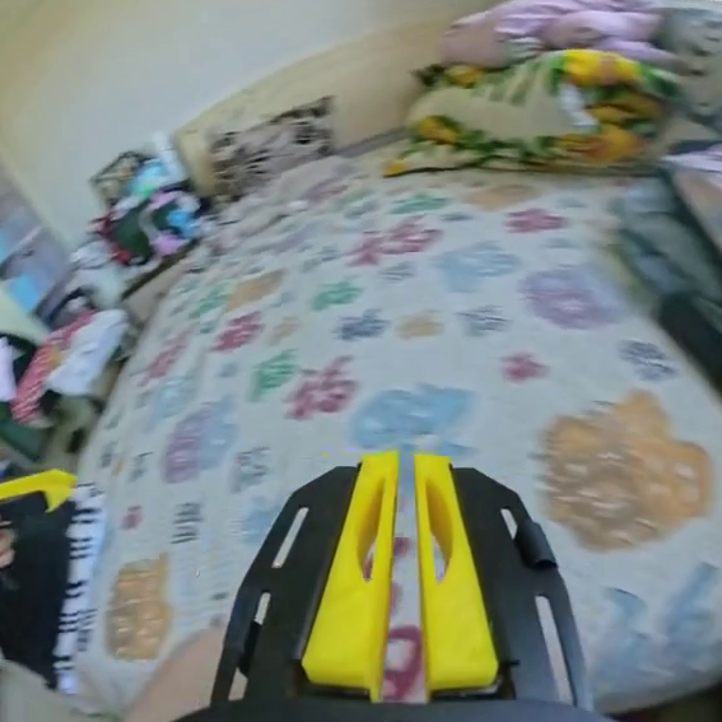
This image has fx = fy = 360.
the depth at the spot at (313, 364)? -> Approx. 584 millimeters
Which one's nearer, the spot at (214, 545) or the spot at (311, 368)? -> The spot at (214, 545)
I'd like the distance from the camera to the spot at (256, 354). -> Approx. 689 millimeters
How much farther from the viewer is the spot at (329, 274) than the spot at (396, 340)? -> Approx. 260 millimeters
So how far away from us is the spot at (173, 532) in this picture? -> Approx. 460 millimeters
